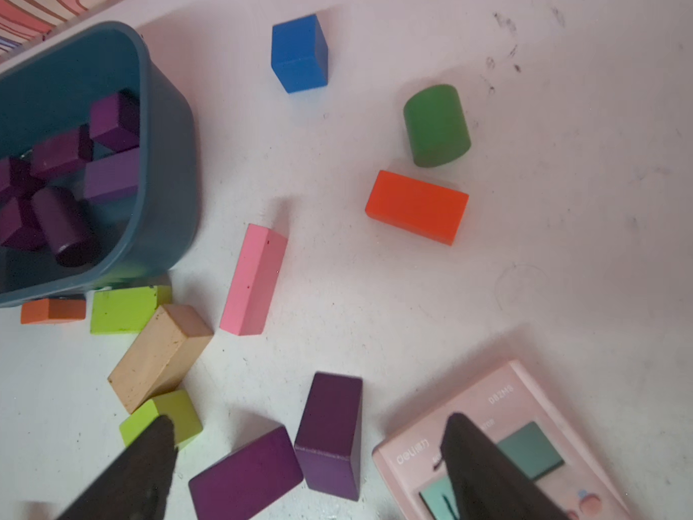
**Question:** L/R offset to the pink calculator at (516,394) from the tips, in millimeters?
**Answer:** right by 94 mm

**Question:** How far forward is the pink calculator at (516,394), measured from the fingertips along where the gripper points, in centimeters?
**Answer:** approximately 4.7 cm

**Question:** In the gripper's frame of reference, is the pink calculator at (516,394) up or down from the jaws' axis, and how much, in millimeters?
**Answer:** down by 39 mm

